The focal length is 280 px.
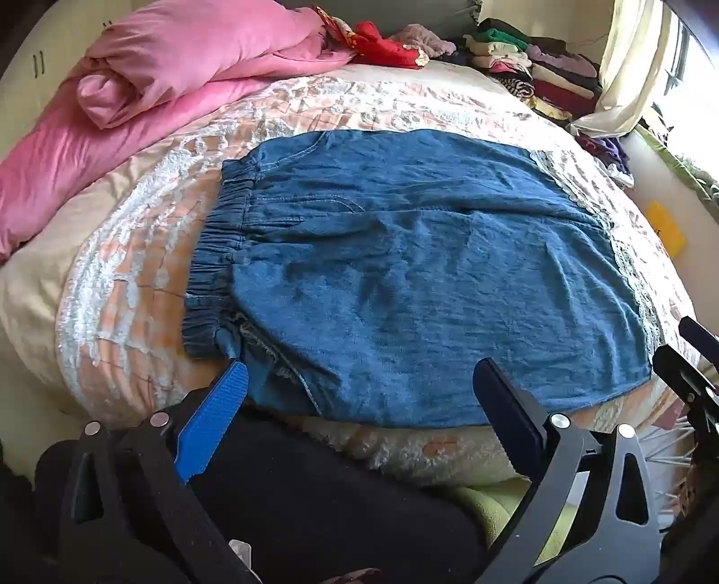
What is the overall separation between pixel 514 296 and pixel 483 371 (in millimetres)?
141

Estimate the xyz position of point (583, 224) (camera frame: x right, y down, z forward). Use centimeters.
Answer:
(27.9, -7.7, 25.4)

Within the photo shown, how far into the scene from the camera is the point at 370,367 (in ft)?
0.547

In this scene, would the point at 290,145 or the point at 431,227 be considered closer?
the point at 431,227

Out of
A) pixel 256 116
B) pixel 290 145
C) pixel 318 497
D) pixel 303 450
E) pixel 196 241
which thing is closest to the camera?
pixel 318 497

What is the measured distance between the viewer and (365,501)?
0.419 feet

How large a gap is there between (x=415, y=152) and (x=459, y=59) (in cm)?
160.1

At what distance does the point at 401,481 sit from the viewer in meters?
0.168

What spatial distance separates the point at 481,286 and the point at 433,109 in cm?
42.6

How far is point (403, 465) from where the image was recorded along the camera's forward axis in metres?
0.169

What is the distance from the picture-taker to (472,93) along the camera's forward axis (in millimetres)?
679

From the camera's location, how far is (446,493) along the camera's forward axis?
0.175 metres

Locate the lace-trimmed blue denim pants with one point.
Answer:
(427, 279)

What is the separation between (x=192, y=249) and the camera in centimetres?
20.0

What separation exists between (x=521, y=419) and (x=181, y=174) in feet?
1.298

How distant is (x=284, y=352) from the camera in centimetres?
15.6

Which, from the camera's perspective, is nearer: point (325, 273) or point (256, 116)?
point (325, 273)

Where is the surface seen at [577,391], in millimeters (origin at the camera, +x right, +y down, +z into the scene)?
(183, 88, 166)
